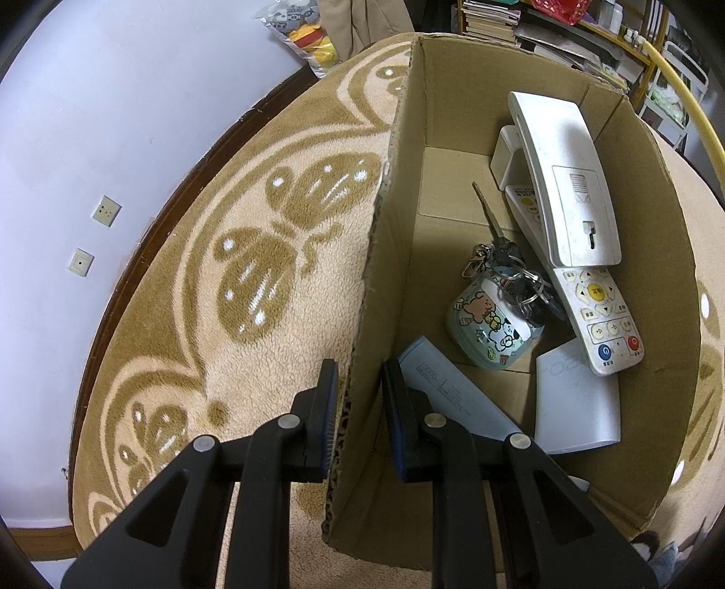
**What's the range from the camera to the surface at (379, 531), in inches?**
The camera is 5.7 in from the surface at (379, 531).

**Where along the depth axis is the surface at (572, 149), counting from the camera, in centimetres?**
Approximately 10.6 cm.

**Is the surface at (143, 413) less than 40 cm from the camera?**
Yep

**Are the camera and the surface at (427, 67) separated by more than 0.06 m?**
Yep

